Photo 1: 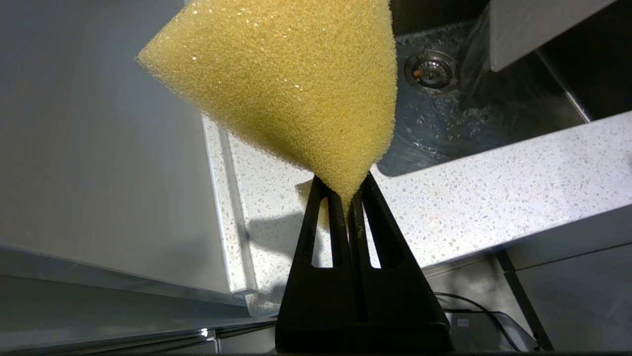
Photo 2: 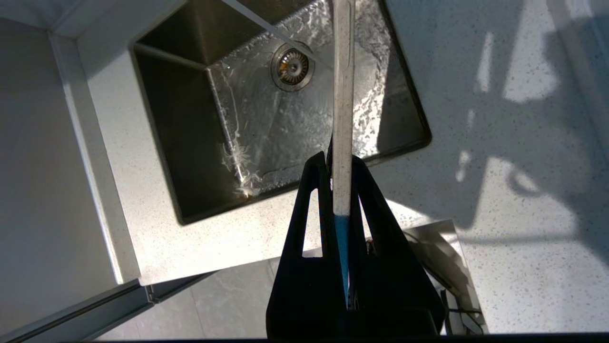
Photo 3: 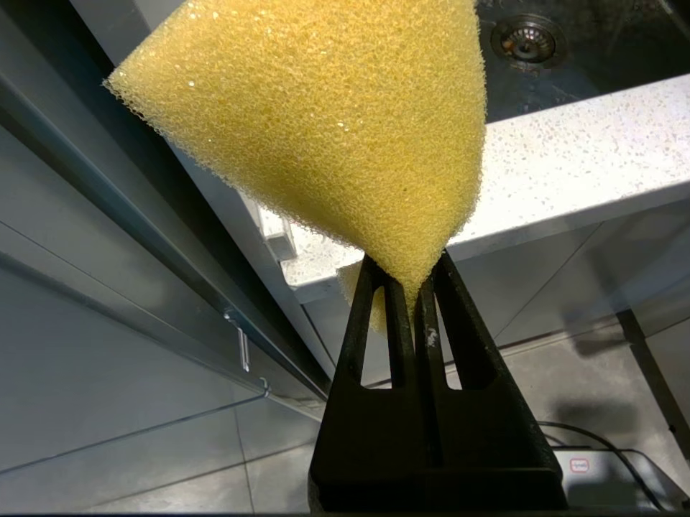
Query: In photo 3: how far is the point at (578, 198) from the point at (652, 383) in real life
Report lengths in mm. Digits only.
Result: 898
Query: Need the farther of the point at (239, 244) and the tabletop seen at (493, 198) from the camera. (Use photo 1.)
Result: tabletop seen at (493, 198)
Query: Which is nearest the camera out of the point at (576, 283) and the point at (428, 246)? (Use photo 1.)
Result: point at (428, 246)
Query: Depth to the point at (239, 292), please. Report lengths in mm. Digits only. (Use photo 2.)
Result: 1580
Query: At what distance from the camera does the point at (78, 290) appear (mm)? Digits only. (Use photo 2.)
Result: 642
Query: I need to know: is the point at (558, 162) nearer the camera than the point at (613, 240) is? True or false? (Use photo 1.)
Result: True.
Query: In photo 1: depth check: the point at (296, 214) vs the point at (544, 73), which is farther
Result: point at (544, 73)
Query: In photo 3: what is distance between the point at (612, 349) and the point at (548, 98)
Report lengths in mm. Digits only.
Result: 664
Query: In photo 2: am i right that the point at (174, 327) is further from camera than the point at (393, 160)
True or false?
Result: True.
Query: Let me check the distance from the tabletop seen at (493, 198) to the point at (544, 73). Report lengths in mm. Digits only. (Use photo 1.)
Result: 495
